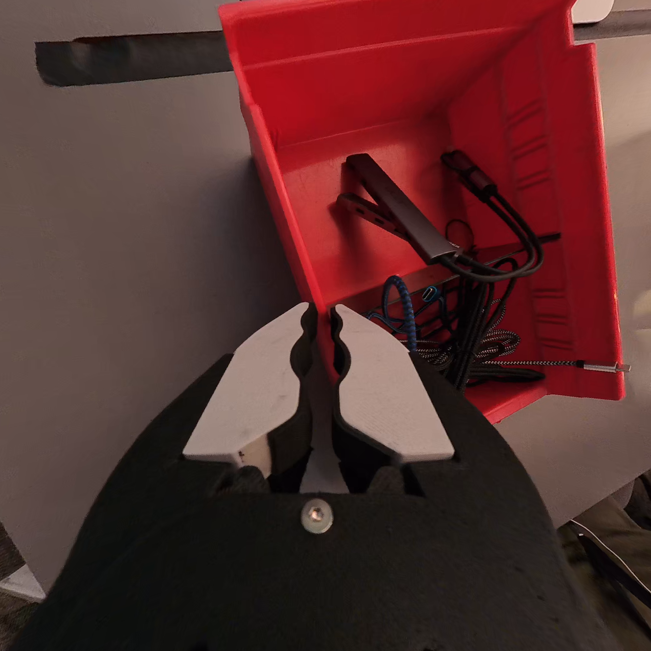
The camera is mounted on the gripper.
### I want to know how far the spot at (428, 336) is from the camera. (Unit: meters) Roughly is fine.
0.26 meters

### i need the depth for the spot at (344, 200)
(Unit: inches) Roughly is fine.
9 inches

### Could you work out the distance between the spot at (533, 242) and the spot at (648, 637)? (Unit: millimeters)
467 millimeters

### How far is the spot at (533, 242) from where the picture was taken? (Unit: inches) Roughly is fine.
8 inches

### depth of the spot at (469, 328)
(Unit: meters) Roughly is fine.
0.22 meters

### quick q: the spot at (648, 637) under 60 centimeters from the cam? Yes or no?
yes

